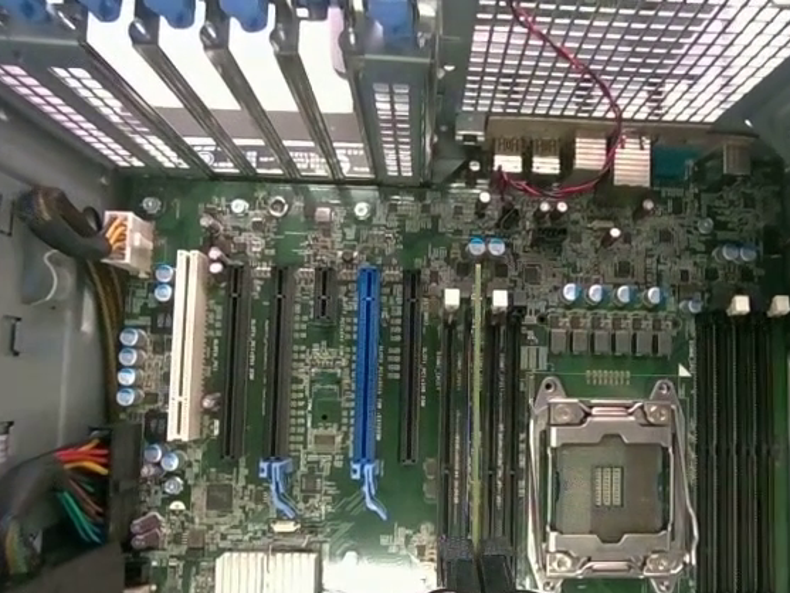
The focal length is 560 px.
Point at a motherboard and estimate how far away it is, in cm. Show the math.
Position in the image: (373, 375)
Edge pixels: (145, 429), (784, 405)
Span in the image = sqrt((784 - 145)^2 + (429 - 405)^2) = 639 px
Actual span ≈ 30.6 cm
Depth = focal length * actual span / span in the image = 560 * 30.6 / 639 = 26.8 cm
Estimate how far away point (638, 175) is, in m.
0.25
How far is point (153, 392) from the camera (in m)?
0.26
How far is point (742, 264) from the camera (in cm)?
28.0
